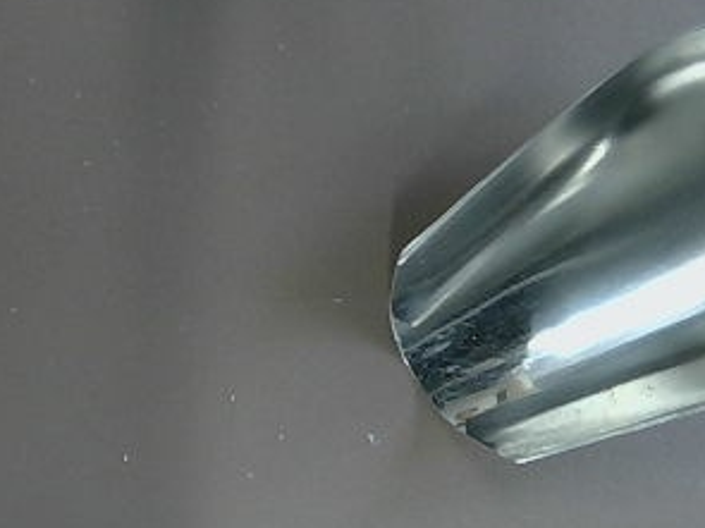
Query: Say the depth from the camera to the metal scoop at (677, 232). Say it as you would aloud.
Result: Three hundred ten millimetres
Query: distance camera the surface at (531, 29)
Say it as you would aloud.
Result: Three hundred thirty-eight millimetres
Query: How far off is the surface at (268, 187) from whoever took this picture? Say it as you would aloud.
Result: Three hundred thirty-five millimetres
